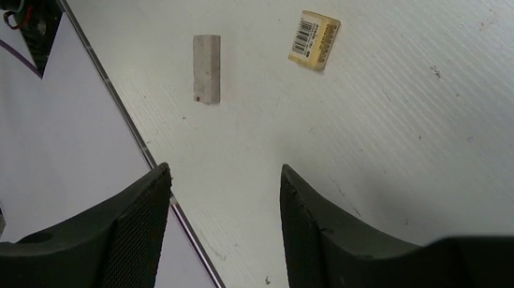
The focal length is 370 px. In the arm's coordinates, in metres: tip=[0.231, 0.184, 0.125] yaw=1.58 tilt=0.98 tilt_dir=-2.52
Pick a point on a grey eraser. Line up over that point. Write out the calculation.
Grey eraser: pixel (207, 44)
Where the gripper would land: (345, 139)
Error right in the picture ≈ -0.113 m
Error up in the picture ≈ 0.065 m
Picture right, in the arm's axes = (cos(yaw), sin(yaw)) = (cos(1.58), sin(1.58)) = (-0.009, 1.000)
Picture up, in the arm's axes = (-sin(yaw), cos(yaw)) = (-1.000, -0.009)
Move = error right × picture right + error up × picture up = -0.113 × (-0.009, 1.000) + 0.065 × (-1.000, -0.009) = (-0.064, -0.114) m
Goal = tip + move = (0.231, 0.184) + (-0.064, -0.114) = (0.167, 0.070) m
Length of the move = √((-0.064)² + (-0.114)²) = 0.131 m
Lined up to begin with (within 0.02 m)? 0.131 ≥ 0.02, so no
